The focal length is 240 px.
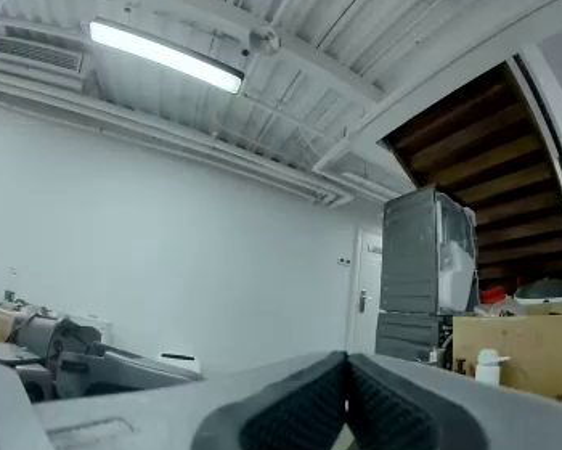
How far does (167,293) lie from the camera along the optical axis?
99.70 inches

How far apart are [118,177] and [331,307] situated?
305.0 centimetres

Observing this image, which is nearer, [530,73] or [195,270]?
[530,73]

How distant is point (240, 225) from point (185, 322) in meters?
1.24

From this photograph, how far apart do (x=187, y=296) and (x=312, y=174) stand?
202.9 cm

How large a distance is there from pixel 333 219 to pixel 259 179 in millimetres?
1221

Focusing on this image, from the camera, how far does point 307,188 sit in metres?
3.29

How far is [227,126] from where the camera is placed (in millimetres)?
2776

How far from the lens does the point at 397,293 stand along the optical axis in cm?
148.6

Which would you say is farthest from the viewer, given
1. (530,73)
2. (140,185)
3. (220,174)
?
(220,174)

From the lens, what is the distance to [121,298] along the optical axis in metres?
2.35

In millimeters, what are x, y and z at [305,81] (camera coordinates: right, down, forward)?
(172, -1271, 1983)

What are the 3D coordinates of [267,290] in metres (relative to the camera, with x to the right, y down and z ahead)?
(-0.179, 0.781, 2.926)

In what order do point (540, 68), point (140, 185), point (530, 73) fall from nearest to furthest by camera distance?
point (540, 68)
point (530, 73)
point (140, 185)

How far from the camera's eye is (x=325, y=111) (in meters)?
2.28

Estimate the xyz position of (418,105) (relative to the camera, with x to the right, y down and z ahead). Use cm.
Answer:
(103.6, -97.0, 160.0)

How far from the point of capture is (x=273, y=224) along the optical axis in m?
3.14

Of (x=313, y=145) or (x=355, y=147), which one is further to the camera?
(x=313, y=145)

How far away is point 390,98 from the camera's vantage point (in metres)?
1.65

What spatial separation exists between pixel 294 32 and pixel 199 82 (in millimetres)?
1094

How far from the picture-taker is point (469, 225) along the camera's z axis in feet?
4.83

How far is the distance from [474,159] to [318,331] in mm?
2737

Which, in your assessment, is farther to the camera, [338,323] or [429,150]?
[338,323]
